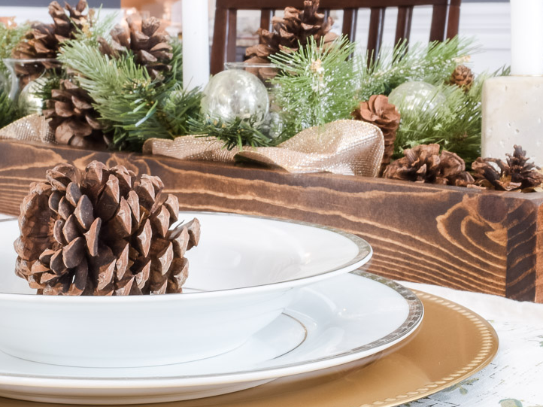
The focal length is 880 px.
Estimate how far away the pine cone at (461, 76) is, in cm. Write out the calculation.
Edge pixels: (451, 73), (473, 83)
Real size ≈ 2.2 cm
Apparent size = sqrt((473 - 451)^2 + (83 - 73)^2) = 24 px
Depth = focal length * real size / apparent size = 880 * 2.2 / 24 = 80.7 cm
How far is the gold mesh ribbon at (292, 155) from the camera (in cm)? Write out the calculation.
Edge pixels: (149, 138), (384, 152)
Real size ≈ 17.4 cm
Apparent size = sqrt((384 - 149)^2 + (152 - 138)^2) = 235 px
Depth = focal length * real size / apparent size = 880 * 17.4 / 235 = 65.2 cm
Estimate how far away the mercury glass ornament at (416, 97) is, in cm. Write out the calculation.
Edge pixels: (388, 102), (443, 94)
Real size ≈ 4.6 cm
Apparent size = sqrt((443 - 388)^2 + (102 - 94)^2) = 56 px
Depth = focal length * real size / apparent size = 880 * 4.6 / 56 = 72.3 cm
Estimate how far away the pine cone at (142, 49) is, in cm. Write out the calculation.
Edge pixels: (99, 37), (168, 69)
Real size ≈ 6.9 cm
Apparent size = sqrt((168 - 99)^2 + (69 - 37)^2) = 76 px
Depth = focal length * real size / apparent size = 880 * 6.9 / 76 = 79.9 cm
